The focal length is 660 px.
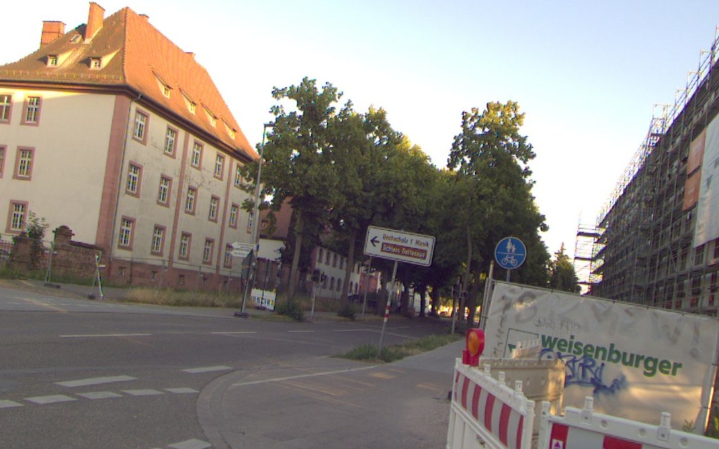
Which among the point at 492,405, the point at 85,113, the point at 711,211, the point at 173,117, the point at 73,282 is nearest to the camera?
the point at 492,405

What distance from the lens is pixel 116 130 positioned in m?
40.1

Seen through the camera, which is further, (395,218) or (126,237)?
(395,218)

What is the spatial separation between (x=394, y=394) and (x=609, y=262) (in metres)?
68.7

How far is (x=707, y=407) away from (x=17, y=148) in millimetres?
42617

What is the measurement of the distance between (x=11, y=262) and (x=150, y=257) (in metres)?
12.2

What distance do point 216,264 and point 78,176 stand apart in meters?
15.5

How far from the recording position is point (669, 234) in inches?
1847

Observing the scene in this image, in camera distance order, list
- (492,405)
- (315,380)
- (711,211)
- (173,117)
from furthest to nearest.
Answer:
1. (173,117)
2. (711,211)
3. (315,380)
4. (492,405)

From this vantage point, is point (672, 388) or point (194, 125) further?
point (194, 125)

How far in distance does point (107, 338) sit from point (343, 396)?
19.5 feet

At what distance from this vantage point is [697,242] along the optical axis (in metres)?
33.2

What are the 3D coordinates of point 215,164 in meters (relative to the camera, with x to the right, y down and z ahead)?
(-11.31, -4.45, 52.29)

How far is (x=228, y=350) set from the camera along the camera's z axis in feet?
47.1

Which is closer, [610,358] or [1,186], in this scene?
[610,358]

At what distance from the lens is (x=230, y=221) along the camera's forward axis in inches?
2186

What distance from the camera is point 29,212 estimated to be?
4099 centimetres

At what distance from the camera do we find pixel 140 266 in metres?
43.1

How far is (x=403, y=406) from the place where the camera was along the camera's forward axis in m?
9.38

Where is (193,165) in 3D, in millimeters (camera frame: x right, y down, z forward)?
(-12193, -4140, 48812)

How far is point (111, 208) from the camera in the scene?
39737 mm

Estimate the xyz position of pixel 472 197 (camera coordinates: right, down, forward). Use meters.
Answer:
(7.14, -1.61, 42.69)

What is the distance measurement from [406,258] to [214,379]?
24.3ft
